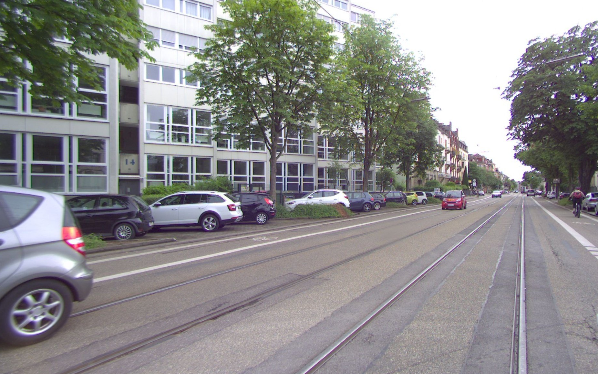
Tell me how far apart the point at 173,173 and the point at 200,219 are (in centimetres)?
1989

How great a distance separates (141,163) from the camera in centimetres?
2418

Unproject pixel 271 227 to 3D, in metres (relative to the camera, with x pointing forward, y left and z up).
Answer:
(12.51, 1.09, -1.53)

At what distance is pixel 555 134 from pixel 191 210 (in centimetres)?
3620

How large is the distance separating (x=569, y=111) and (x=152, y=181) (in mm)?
37916

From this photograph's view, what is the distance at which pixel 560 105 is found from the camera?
25.6m

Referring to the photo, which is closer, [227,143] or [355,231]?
[355,231]

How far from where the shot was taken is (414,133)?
37.3 meters

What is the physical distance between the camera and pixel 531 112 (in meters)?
37.6

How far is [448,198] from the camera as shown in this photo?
25.6m

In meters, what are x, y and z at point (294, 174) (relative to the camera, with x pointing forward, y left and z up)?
(32.39, 0.39, 1.20)

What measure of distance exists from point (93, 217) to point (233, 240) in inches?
224

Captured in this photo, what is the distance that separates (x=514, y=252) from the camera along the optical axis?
7122mm

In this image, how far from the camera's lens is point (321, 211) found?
17.7 m

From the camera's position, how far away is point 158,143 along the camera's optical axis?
2477 centimetres

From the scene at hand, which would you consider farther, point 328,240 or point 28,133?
point 28,133

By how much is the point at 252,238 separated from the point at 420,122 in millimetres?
32196

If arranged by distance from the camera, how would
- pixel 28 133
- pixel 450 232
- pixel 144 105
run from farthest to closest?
pixel 144 105 → pixel 28 133 → pixel 450 232

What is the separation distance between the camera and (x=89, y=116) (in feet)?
54.9

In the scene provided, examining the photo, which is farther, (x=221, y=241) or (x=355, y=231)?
(x=355, y=231)

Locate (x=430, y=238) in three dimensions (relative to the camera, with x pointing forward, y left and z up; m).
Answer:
(9.09, -3.80, -1.41)

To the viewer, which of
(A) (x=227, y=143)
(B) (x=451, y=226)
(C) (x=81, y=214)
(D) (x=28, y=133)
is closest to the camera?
(C) (x=81, y=214)

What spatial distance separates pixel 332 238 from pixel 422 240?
97.9 inches
